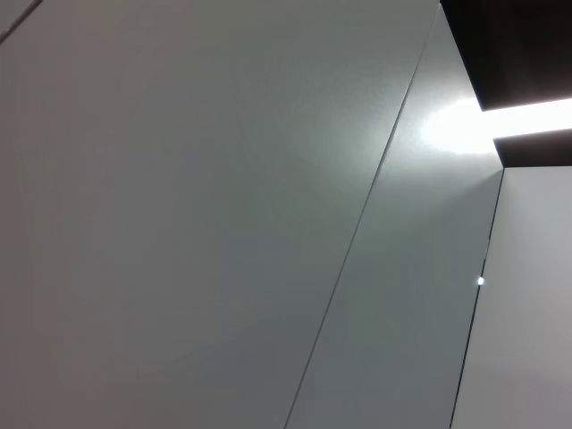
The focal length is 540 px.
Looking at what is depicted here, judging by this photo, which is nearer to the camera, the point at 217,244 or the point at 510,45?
the point at 217,244

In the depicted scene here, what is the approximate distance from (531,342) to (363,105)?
1.556ft

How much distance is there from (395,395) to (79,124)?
0.535 metres

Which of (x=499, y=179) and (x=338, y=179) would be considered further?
(x=499, y=179)

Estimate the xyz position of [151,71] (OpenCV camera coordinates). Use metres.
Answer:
(-0.105, -0.119, 0.446)

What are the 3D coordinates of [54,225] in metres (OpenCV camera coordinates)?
(-0.158, 0.006, 0.385)

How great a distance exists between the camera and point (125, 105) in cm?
42.7

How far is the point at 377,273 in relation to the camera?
70.1cm

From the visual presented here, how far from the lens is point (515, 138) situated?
2749 millimetres

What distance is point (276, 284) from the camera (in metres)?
0.551

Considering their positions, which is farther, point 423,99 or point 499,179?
point 499,179

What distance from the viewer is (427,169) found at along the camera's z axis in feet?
2.698

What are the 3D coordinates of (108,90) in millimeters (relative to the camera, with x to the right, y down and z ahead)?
(-130, -96, 416)

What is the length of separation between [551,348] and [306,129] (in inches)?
21.35

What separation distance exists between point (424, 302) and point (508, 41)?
2.017 m

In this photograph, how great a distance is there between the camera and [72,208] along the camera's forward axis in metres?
0.394

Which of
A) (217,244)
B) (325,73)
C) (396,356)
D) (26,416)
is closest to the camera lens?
(26,416)

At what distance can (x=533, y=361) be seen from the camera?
0.841m

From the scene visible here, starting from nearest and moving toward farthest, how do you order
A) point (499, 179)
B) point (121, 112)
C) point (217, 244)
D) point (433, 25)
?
point (121, 112) < point (217, 244) < point (433, 25) < point (499, 179)

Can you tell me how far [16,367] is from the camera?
0.367 m

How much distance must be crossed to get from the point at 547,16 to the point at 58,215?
2.360 metres

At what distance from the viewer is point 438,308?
833 mm

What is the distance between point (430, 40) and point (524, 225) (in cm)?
39.0
